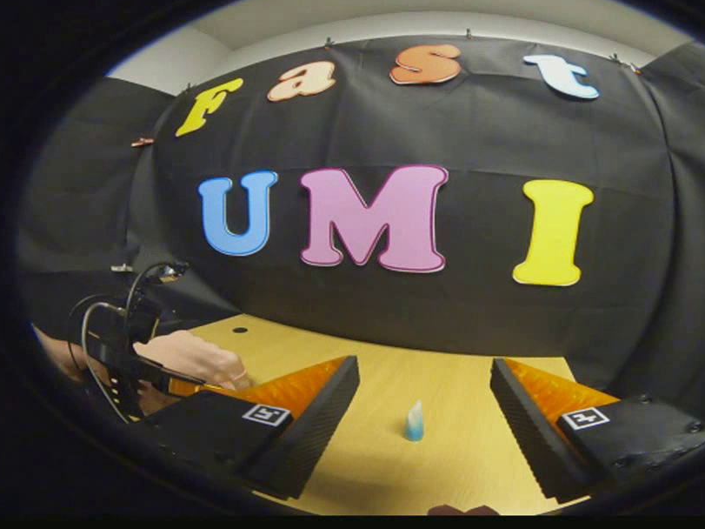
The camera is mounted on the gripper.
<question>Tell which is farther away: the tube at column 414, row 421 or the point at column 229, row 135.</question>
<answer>The point at column 229, row 135.</answer>
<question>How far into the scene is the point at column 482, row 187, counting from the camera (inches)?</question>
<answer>Approx. 19.8 inches.</answer>
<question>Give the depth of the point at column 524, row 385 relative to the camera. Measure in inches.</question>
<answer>Approx. 3.5 inches.</answer>
